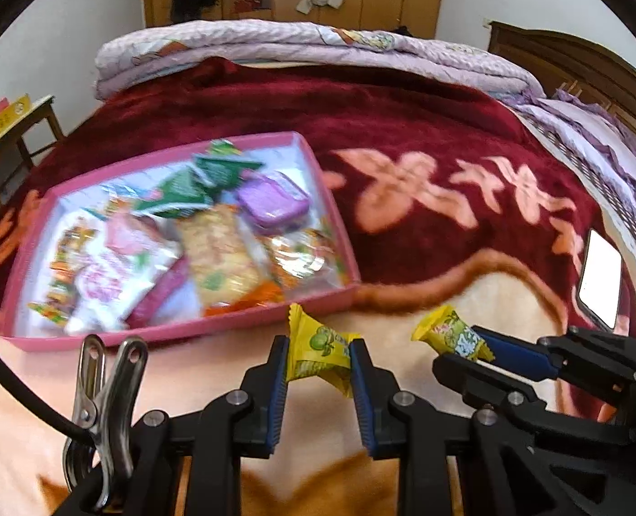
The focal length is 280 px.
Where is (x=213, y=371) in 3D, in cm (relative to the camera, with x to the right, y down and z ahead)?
(-6.2, 6.6, 14.5)

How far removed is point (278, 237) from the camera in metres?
0.175

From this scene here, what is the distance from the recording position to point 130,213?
0.160 m

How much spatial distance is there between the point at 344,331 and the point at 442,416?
0.342 ft

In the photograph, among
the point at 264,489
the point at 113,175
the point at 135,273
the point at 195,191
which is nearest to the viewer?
the point at 264,489

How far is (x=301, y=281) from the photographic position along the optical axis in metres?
0.164

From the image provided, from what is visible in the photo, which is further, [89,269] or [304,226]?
[304,226]

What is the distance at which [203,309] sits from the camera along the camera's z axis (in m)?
0.144

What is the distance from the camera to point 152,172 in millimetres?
225

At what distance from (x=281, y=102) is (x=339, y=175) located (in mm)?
252

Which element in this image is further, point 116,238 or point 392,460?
point 116,238

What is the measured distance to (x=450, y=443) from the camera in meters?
0.058

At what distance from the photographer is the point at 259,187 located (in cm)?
21.0

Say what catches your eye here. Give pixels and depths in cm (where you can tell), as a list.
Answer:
- folded lilac quilt (283, 42): 71.5 cm
- phone (600, 277)
- dark red blanket (419, 114): 43.3 cm
- shallow pink tray (183, 331): 13.7 cm
- yellow candy (317, 354): 10.6 cm

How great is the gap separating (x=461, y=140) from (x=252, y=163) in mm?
351

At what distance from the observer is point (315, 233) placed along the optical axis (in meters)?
0.180

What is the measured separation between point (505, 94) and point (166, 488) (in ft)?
4.602

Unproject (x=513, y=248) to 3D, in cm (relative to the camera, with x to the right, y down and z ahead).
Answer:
(19.9, -1.2, 23.1)
